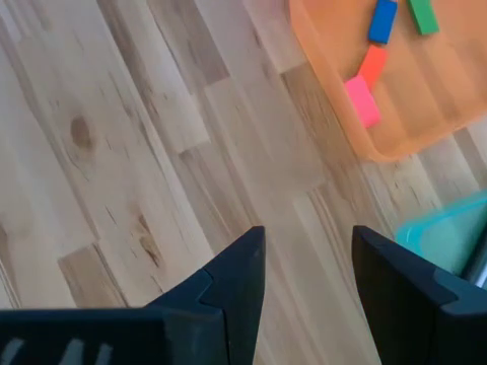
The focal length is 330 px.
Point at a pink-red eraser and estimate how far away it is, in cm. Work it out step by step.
Location: (358, 90)
Edge pixels: (352, 78), (374, 124)
Span in the image = √((374 - 352)² + (124 - 78)²) = 51 px
True span ≈ 4.9 cm
Depth = focal length · true span / span in the image = 330 · 4.9 / 51 = 31.7 cm
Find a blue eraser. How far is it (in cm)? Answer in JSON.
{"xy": [380, 29], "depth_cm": 32.9}
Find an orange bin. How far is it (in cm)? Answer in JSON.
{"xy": [460, 71], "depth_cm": 34.1}
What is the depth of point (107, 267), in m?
0.30
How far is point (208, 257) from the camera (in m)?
0.31
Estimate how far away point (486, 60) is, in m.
0.34
